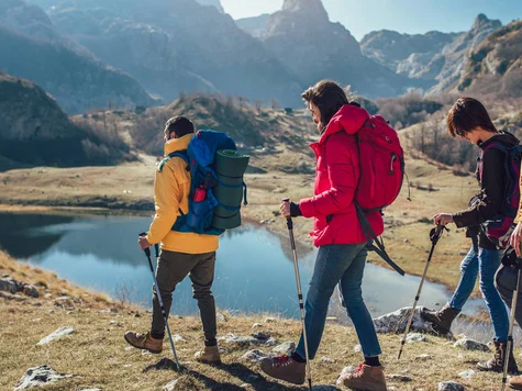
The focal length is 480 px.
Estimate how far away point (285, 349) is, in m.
7.234
